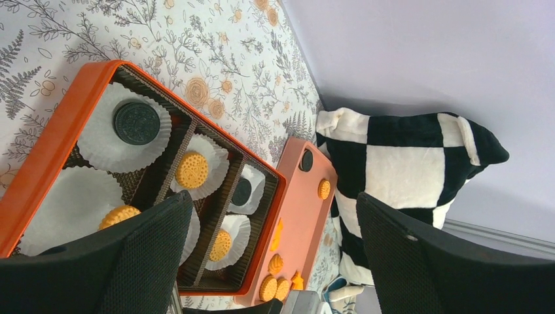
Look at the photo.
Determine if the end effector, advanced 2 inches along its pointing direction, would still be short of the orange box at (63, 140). Yes
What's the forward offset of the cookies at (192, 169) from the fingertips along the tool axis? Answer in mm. 146 millimeters
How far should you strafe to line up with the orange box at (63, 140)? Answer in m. 0.166 meters to the left
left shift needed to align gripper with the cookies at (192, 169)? Yes
